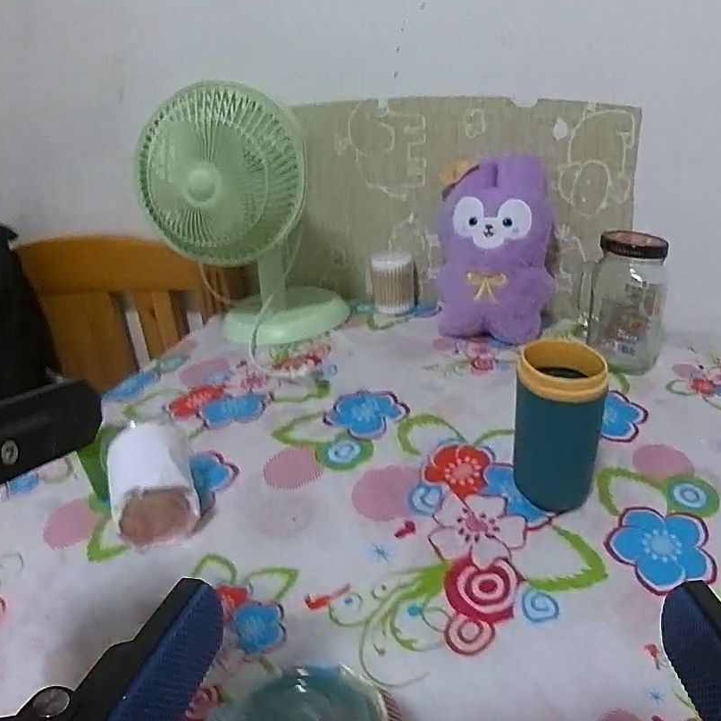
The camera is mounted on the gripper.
To get the green fan sliding away from the purple plush, which side of it do I hit, right or left, camera view?
A) left
B) right
B) right

Which direction, left or right, would you tug the green fan to get it nearer the middle of the image?
A) left
B) right
B) right

Which way should the gripper drift, right or left, to bump into the purple plush?
A) right
B) left
A) right

